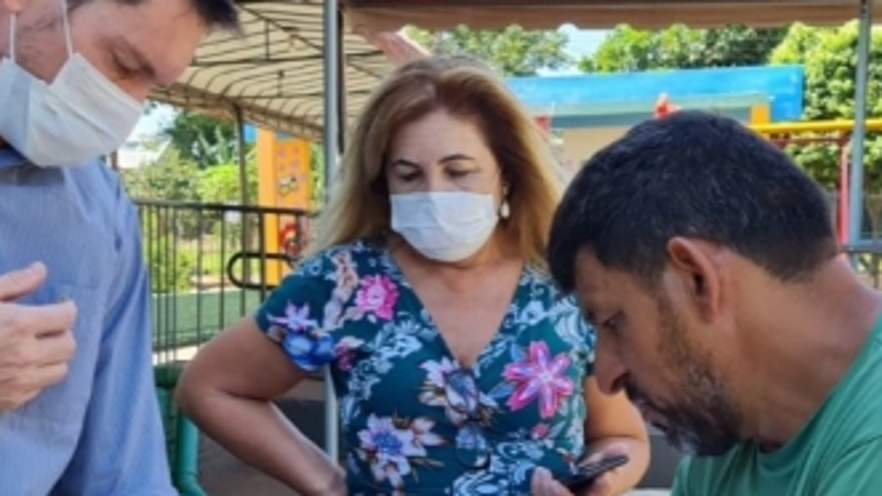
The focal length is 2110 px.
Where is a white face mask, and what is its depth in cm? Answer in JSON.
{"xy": [59, 105], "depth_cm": 197.1}
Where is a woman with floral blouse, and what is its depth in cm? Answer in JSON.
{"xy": [435, 422], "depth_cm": 273.8}
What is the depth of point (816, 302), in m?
1.775
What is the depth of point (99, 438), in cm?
215.6
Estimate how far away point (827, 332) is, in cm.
177.6
